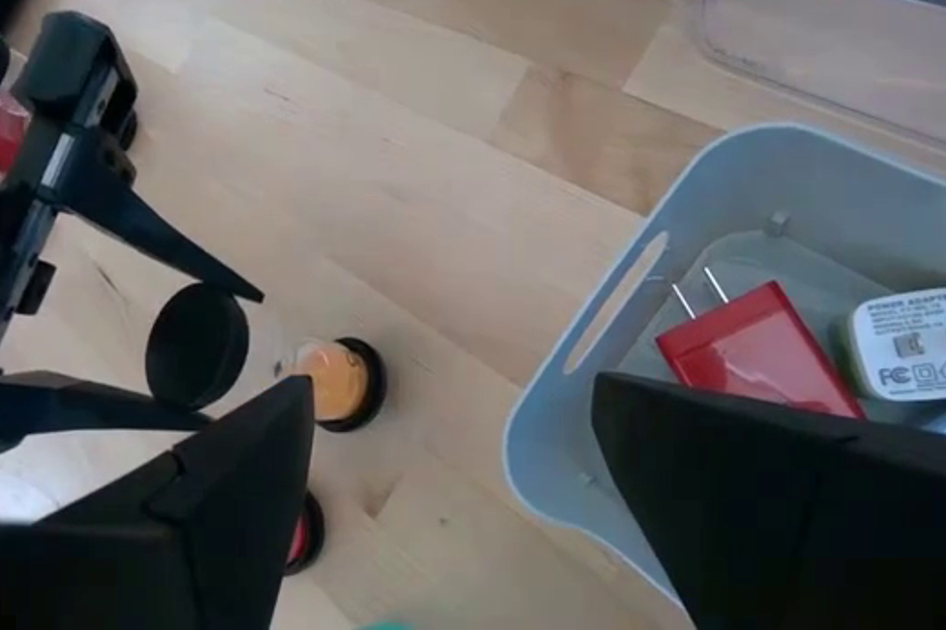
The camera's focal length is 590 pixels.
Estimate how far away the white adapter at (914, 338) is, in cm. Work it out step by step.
Physical size ~ 3.3 cm
Edge pixels: (910, 292), (920, 400)
Size in pixels = sqrt((920 - 910)**2 + (400 - 292)**2) = 108 px
Distance = focal length * physical size / size in pixels = 590 * 3.3 / 108 = 18.0 cm
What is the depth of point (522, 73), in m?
0.29
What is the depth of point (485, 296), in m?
0.28
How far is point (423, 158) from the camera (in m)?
0.31
